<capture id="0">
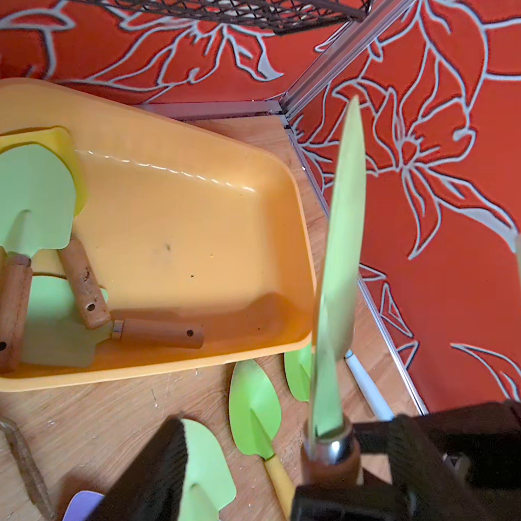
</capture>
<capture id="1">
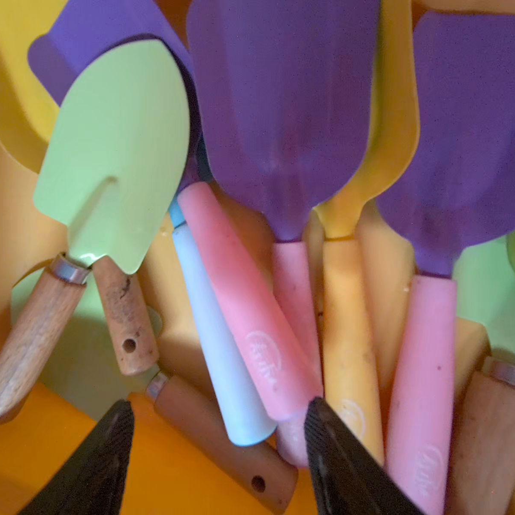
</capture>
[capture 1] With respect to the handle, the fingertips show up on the left side of the frame.
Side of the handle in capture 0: left.
